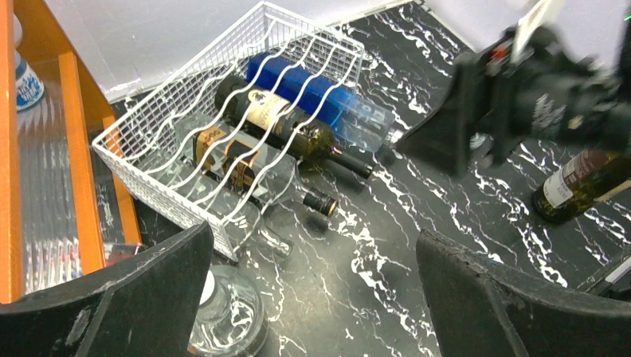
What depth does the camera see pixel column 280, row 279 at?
50cm

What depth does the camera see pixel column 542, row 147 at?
66cm

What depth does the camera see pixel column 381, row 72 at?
74cm

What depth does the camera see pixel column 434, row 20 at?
85cm

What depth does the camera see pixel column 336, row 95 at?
60cm

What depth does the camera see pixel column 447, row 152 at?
30cm

